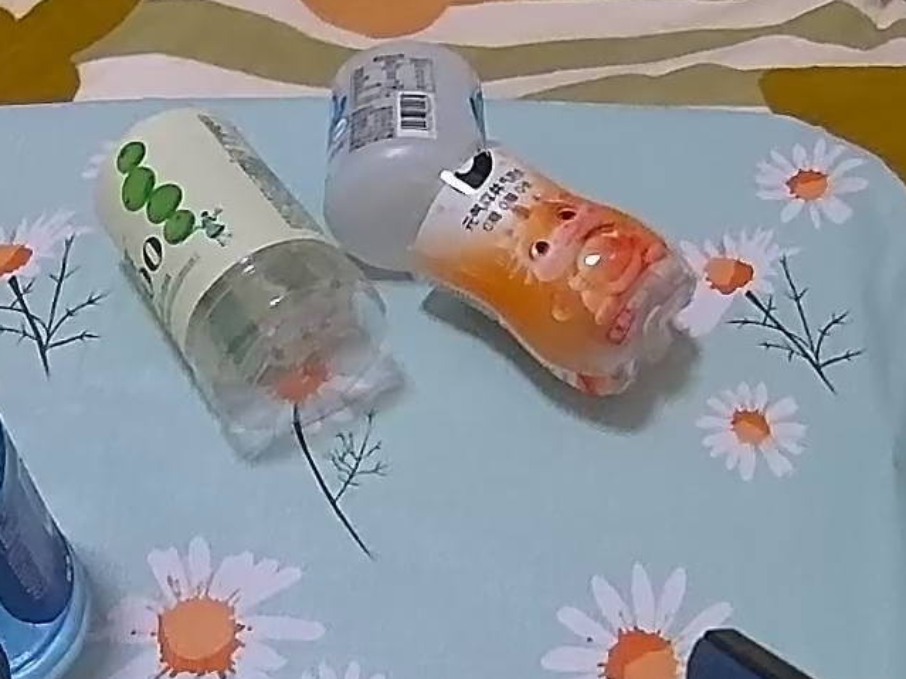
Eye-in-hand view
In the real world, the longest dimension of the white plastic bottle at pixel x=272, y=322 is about 123 millimeters.
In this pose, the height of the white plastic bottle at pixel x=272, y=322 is 61 millimeters.
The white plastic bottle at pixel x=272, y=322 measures 59 millimeters across.
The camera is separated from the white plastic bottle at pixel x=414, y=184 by 351 millimeters.
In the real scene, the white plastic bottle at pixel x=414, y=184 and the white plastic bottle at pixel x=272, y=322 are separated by 71 millimeters, point to point.
